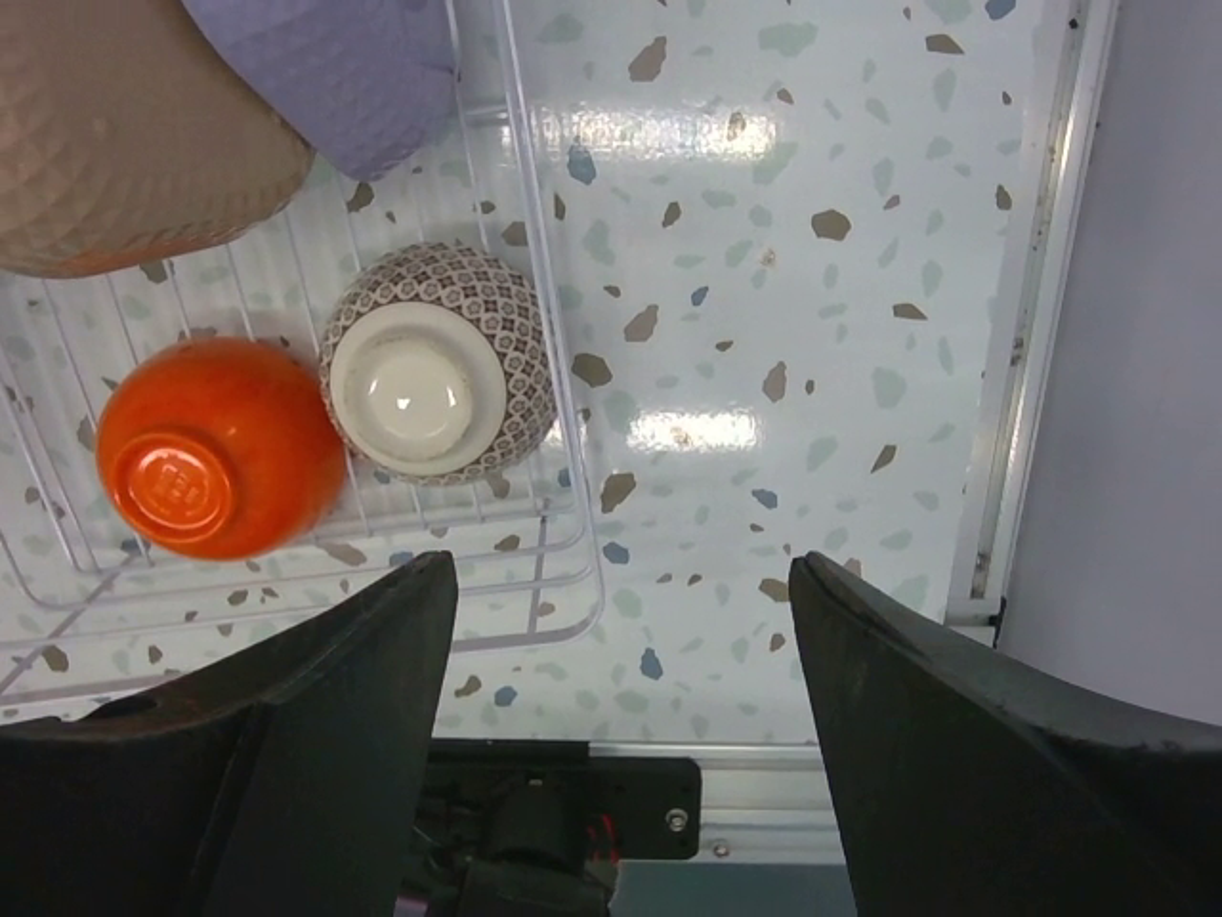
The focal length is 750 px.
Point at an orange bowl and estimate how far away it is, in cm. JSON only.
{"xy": [218, 444], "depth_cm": 31.7}
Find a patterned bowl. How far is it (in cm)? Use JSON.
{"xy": [434, 373], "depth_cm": 29.9}
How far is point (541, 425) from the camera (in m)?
0.344
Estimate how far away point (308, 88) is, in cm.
23.4
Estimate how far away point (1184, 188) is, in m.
0.325
